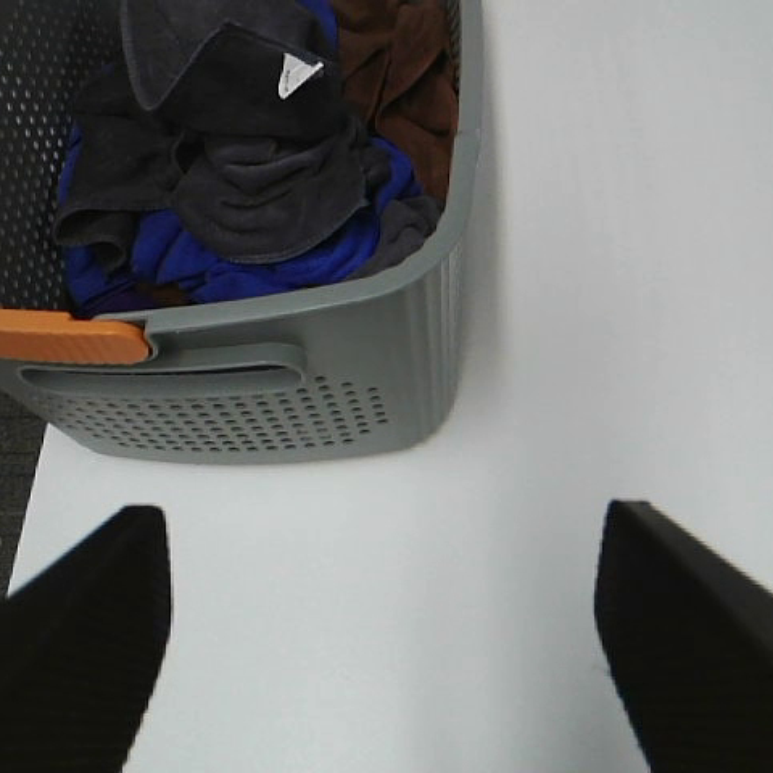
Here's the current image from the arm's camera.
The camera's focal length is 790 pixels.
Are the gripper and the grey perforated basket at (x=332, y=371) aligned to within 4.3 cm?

no

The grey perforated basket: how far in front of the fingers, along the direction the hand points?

about 21.2 cm

